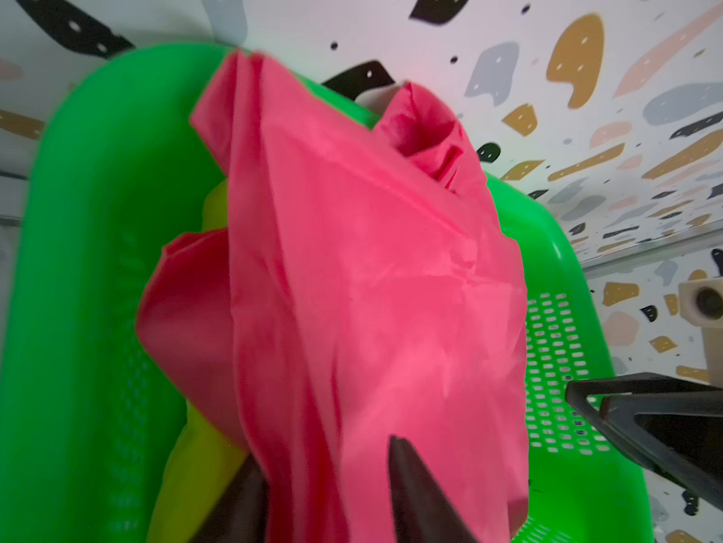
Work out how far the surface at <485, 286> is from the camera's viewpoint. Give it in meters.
0.161 m.
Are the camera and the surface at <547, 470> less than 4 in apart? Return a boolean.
False
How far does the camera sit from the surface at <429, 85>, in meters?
Depth: 0.156 m.
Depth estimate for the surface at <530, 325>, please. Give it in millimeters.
Estimated at 297 mm.
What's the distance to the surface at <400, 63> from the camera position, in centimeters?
That's 13.9 cm.
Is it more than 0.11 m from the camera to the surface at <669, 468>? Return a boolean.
True
